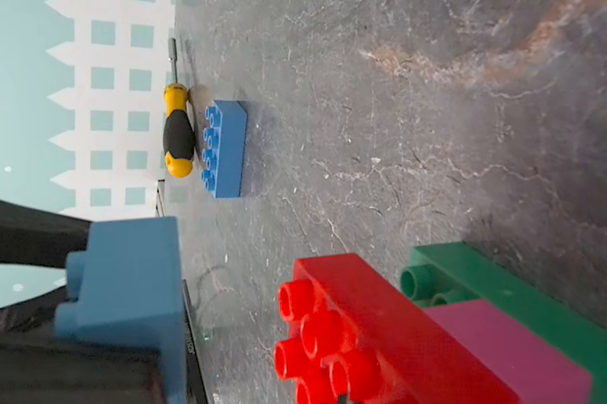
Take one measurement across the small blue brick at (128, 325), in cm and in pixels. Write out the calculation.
Real span ~ 2.4 cm
Edge pixels: (55, 329), (184, 323)
Span in the image = sqrt((184 - 55)**2 + (329 - 323)**2) = 129 px
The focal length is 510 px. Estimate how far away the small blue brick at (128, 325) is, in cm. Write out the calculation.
Distance = focal length * real span / span in the image = 510 * 2.4 / 129 = 9.5 cm
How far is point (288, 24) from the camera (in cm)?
30.5
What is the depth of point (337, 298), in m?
0.125
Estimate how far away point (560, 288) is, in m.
0.133
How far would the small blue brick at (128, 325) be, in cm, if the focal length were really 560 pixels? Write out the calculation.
Distance = focal length * real span / span in the image = 560 * 2.4 / 129 = 10.4 cm
